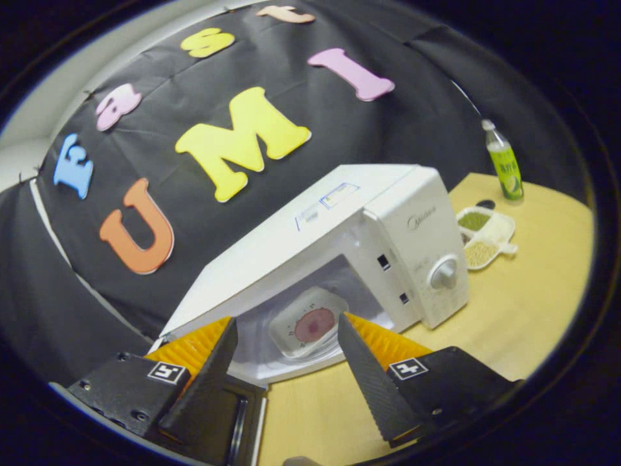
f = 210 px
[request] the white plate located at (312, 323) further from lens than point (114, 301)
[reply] nope
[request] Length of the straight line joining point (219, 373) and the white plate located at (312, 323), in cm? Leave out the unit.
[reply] 30.6
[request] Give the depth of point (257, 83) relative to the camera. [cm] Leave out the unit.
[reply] 49.8
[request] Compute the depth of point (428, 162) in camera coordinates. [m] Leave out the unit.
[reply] 0.608
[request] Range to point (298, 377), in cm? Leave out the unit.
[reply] 30.4
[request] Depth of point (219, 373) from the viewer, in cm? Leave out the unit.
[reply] 8.2
